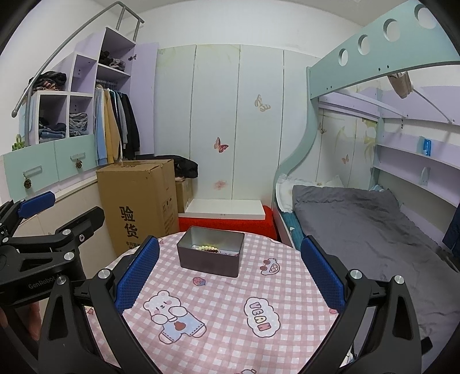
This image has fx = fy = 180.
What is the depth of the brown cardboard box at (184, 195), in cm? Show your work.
Real size: about 23.8 cm
Endpoints: (183, 180), (185, 210)
Size in pixels = sqrt((185 - 183)^2 + (210 - 180)^2) = 30 px
Distance = focal length * real size / size in pixels = 180 * 23.8 / 30 = 142.8 cm
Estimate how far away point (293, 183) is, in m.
1.486
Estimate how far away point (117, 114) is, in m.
1.091
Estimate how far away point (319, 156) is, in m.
1.481
